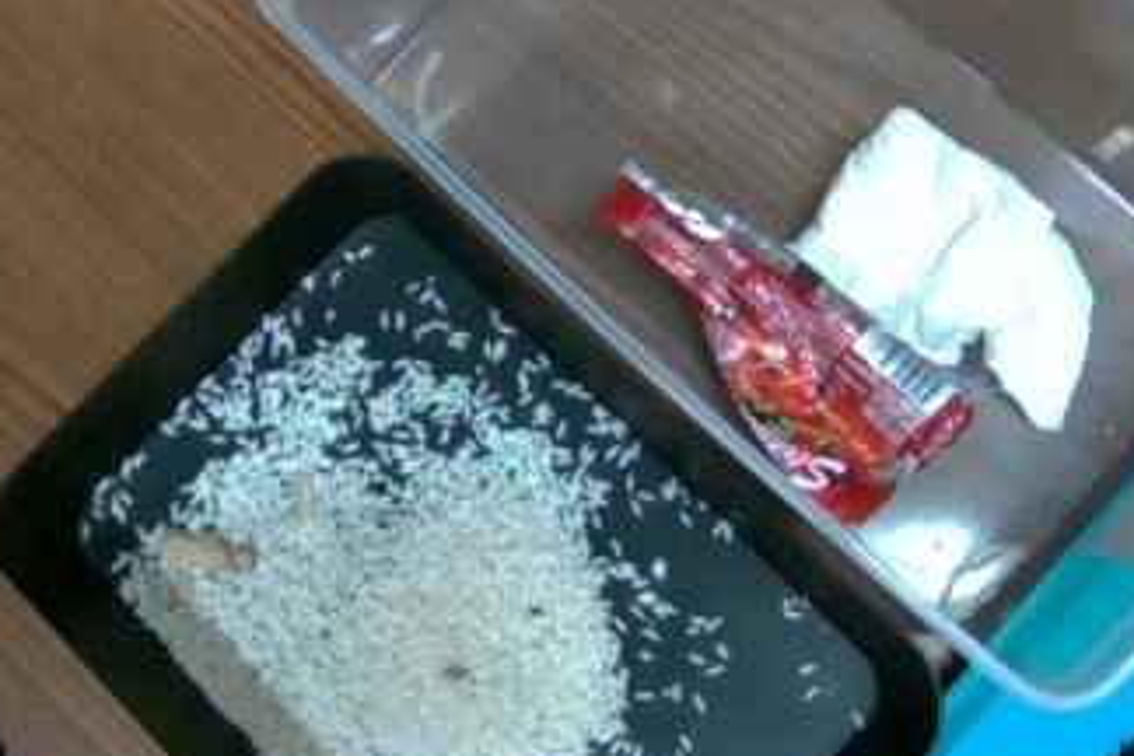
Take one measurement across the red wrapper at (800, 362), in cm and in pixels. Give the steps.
Physical size ≈ 13.3 cm
Edge pixels: (610, 194), (919, 468)
Size in the image = sqrt((919 - 610)^2 + (468 - 194)^2) = 413 px
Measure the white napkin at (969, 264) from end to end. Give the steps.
Physical size ≈ 9.9 cm
Edge pixels: (836, 177), (1088, 342)
Size in the image = sqrt((1088 - 836)^2 + (342 - 177)^2) = 301 px
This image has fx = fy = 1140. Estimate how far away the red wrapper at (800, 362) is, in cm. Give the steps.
Depth = focal length * physical size / size in the image = 1140 * 13.3 / 413 = 36.7 cm
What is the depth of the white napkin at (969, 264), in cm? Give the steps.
Depth = focal length * physical size / size in the image = 1140 * 9.9 / 301 = 37.5 cm
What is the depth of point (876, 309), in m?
0.372
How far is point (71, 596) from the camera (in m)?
0.401
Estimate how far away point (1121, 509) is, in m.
0.371
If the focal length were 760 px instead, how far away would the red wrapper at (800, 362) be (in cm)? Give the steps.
Depth = focal length * physical size / size in the image = 760 * 13.3 / 413 = 24.5 cm
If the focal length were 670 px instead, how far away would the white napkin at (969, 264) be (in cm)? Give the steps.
Depth = focal length * physical size / size in the image = 670 * 9.9 / 301 = 22.0 cm
